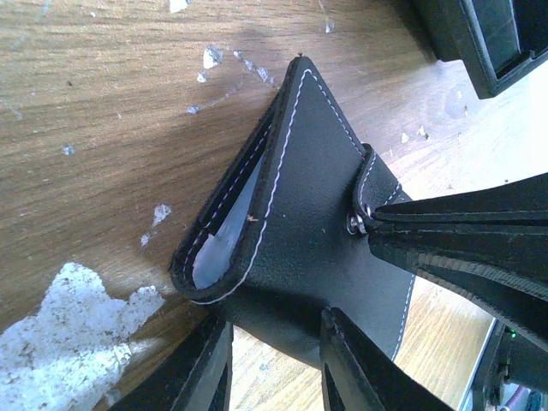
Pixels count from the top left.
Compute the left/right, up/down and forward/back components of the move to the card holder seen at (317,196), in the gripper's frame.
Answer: Right: 1.1 cm, up: 3.6 cm, forward: 1.2 cm
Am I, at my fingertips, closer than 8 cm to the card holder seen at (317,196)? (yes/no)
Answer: Yes
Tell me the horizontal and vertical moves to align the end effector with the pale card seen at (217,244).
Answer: Left: 1.5 cm, up: 2.7 cm
